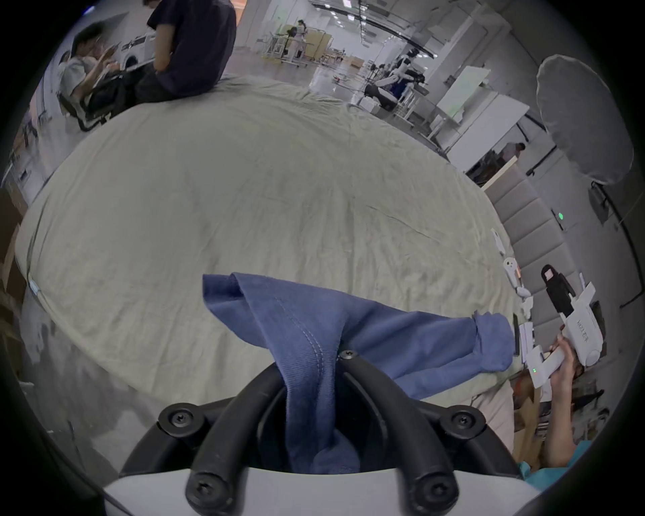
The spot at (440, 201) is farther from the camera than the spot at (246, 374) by 366 mm.
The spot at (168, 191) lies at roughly 230 mm from the camera.
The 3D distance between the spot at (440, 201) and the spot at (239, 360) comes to 673 mm.
